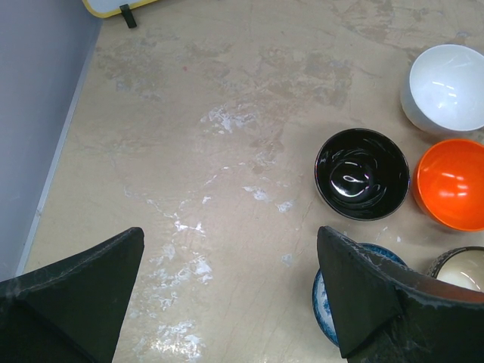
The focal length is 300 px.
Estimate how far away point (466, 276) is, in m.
0.358
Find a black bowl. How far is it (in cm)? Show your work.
Position in the image: (361, 173)
Endpoints: (314, 174), (409, 174)
Apparent size = 409 − 314 = 95 px
Real size ≈ 11.1 cm
Distance from the camera = focal length × real size / apparent size = 300 × 11.1 / 95 = 35.1 cm
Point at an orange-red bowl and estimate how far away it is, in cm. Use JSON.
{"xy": [448, 183], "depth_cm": 37.8}
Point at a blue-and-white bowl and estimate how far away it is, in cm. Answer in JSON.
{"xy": [321, 309], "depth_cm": 33.5}
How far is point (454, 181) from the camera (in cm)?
37.7
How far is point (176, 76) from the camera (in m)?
0.435
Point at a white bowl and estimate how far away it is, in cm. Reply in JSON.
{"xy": [442, 90], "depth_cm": 39.9}
